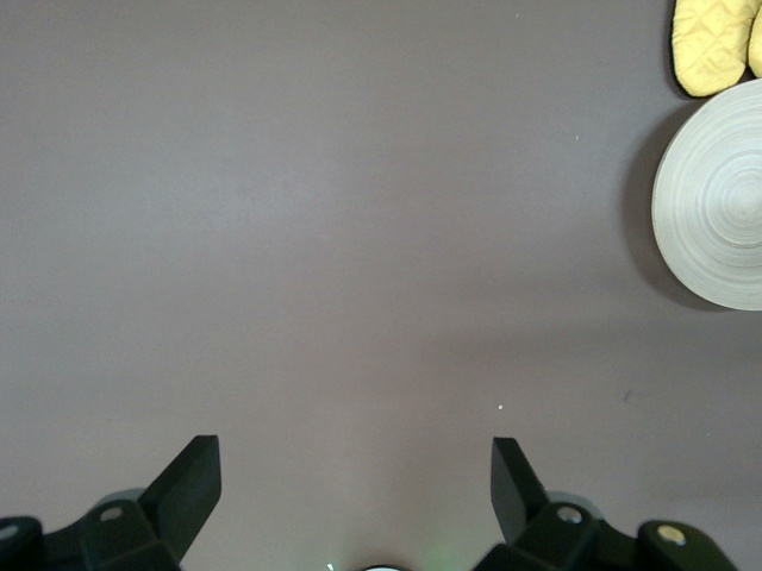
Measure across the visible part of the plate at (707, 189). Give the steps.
Real size ≈ 25.9 cm
Opposite edges: (707, 102), (707, 299)
Size in pixels = 299 − 102 = 197 px
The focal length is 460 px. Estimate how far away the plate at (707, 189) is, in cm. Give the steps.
Distance from the camera = focal length × real size ÷ size in pixels = 460 × 25.9 ÷ 197 = 60.5 cm
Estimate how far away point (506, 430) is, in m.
0.680
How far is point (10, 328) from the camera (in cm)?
65.5
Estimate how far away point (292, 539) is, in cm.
70.1
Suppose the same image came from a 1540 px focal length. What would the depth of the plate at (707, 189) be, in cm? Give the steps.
Distance from the camera = focal length × real size ÷ size in pixels = 1540 × 25.9 ÷ 197 = 202.5 cm
